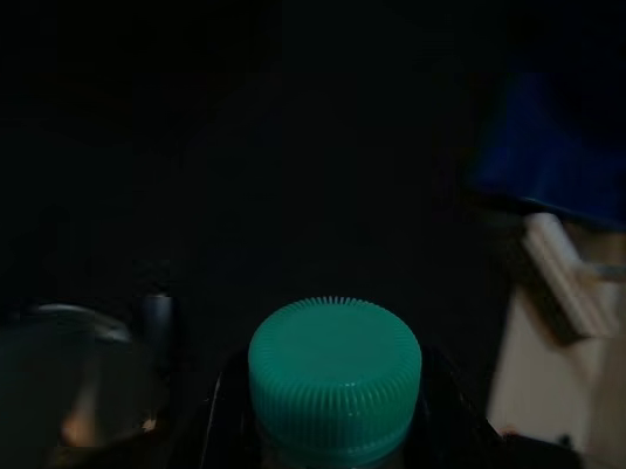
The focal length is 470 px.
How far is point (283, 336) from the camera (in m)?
0.075
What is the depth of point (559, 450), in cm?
57.0
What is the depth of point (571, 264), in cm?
55.2
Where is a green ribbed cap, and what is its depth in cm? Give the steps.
Position in the image: (335, 363)
Edge pixels: (250, 384), (418, 384)
Apparent span = 418 − 250 = 168 px
Physical span ≈ 2.5 cm
Distance from the camera = focal length × physical span ÷ apparent span = 470 × 2.5 ÷ 168 = 7.0 cm
